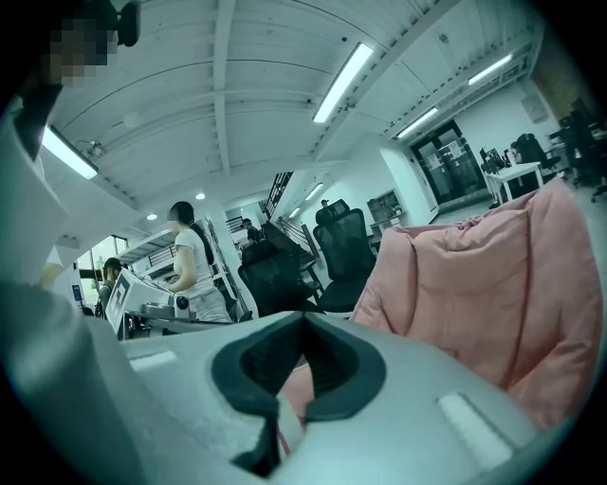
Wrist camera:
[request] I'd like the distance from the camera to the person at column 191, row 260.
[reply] 69.1 centimeters
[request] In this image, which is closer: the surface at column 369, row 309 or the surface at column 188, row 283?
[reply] the surface at column 369, row 309
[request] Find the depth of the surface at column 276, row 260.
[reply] 137.7 centimeters
